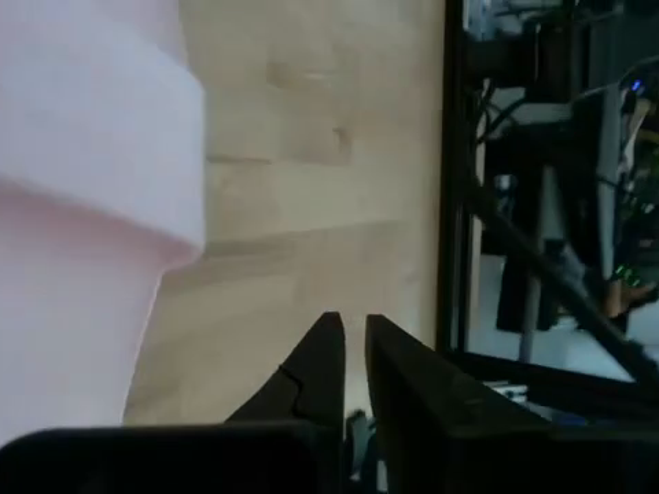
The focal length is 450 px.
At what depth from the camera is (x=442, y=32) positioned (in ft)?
1.718

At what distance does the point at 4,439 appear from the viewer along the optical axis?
16.3cm

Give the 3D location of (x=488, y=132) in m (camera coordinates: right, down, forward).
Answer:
(0.198, -0.144, 0.563)

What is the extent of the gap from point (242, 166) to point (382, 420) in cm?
20.3

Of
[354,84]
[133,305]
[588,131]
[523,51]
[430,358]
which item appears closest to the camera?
[430,358]

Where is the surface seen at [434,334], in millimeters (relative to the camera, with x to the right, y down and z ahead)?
(131, 109, 561)

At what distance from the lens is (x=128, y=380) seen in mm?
208

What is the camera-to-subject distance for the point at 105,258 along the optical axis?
19.3 centimetres

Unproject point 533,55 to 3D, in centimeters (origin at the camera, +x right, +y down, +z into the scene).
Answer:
(22.0, -20.7, 48.7)

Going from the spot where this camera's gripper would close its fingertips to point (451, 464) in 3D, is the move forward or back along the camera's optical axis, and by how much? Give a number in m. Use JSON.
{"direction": "back", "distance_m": 0.054}

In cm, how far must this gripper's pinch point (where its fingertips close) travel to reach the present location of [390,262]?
34.0

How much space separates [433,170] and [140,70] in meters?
0.383

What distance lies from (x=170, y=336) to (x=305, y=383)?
0.586 feet

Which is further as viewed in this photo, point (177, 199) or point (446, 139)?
point (446, 139)

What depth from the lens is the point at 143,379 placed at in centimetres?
21.4

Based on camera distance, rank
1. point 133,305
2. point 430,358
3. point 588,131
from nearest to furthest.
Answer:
point 430,358, point 133,305, point 588,131

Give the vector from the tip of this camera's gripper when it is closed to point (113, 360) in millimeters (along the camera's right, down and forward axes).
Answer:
(-106, 32, 90)

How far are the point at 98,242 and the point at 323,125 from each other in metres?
0.193

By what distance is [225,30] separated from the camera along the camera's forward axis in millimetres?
245

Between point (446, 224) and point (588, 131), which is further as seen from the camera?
point (588, 131)

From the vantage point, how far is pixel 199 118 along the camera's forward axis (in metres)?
0.234

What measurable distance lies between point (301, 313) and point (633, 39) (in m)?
0.433

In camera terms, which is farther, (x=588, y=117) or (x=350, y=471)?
(x=588, y=117)

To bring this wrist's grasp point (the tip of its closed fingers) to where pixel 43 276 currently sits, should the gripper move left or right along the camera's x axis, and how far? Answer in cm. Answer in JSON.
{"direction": "left", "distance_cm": 12.0}

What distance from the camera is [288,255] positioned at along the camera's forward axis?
0.308 meters

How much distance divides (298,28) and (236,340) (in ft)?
0.693

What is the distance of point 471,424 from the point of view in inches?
2.24
